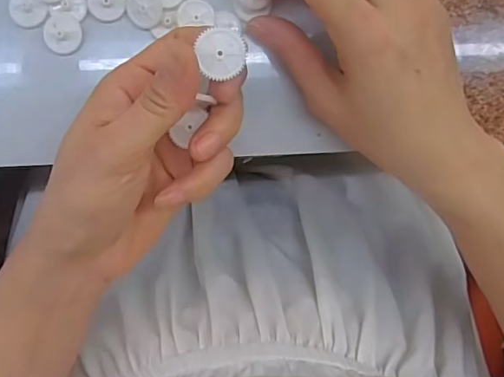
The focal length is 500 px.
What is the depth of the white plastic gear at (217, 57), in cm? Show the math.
Edges: (220, 27), (220, 82)
True size ≈ 2.3 cm
Size in the image = 82 − 27 = 55 px
Distance from the camera = focal length × true size / size in the image = 500 × 2.3 / 55 = 20.9 cm
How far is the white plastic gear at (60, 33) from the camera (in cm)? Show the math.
Edges: (62, 11), (62, 54)
True size ≈ 2.4 cm
Size in the image = 54 − 11 = 43 px
Distance from the camera = focal length × true size / size in the image = 500 × 2.4 / 43 = 27.9 cm
